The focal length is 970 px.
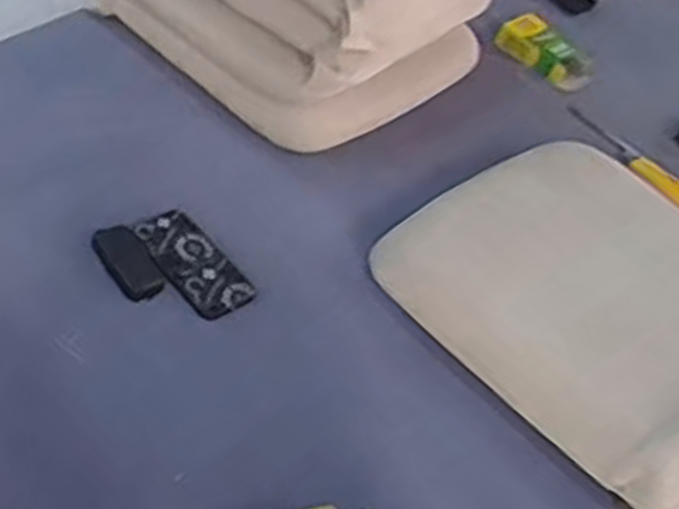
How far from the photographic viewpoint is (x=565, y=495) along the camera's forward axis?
45.02 inches

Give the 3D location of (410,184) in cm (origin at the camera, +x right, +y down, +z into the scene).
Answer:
(9.5, -9.9, 146.9)

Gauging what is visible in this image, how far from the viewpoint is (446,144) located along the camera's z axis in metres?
1.509

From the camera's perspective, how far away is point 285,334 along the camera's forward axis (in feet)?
3.854

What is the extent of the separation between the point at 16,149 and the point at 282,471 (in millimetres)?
608

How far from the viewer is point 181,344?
1.128m

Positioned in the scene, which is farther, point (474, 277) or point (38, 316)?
point (474, 277)

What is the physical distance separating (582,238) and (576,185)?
9.0cm

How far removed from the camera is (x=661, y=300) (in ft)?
4.453

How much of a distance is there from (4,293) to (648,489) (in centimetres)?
75.0

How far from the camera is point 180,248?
121.4cm

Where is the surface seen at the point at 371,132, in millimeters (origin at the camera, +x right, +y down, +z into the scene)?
(40, -178, 1484)

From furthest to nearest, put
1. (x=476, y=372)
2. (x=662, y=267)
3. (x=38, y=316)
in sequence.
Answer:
1. (x=662, y=267)
2. (x=476, y=372)
3. (x=38, y=316)

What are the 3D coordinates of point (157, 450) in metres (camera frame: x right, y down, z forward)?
(-0.195, 0.212, 1.031)

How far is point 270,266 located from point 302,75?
0.300 m

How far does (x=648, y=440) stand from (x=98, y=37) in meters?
0.922

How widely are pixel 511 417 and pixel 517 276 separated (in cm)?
18.9

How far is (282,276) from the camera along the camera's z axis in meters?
1.232

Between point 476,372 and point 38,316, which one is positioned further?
point 476,372

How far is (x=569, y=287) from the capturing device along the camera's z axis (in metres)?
1.301

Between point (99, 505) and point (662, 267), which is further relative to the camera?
point (662, 267)

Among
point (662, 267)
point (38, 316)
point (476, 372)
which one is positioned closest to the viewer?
point (38, 316)

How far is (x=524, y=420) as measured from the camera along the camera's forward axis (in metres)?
1.199
